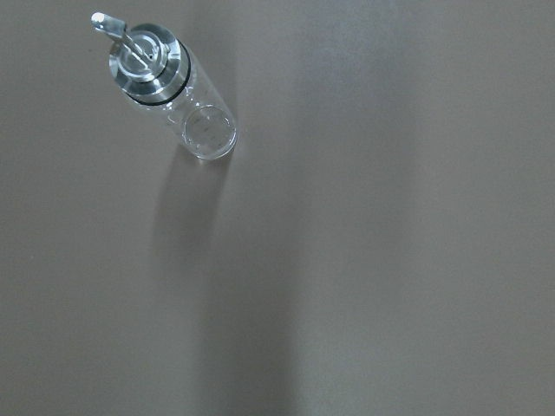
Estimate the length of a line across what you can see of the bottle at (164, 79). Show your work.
Physical size ~ 5.5 cm
Edges: (132, 103), (195, 57)
Size in pixels = sqrt((195 - 132)**2 + (103 - 57)**2) = 78 px
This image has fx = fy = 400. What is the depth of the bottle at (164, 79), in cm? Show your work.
Depth = focal length * physical size / size in pixels = 400 * 5.5 / 78 = 28.2 cm
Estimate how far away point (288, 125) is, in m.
0.42
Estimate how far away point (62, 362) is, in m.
0.42
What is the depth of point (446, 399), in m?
0.39
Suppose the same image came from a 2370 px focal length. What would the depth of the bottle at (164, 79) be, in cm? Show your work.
Depth = focal length * physical size / size in pixels = 2370 * 5.5 / 78 = 167.1 cm
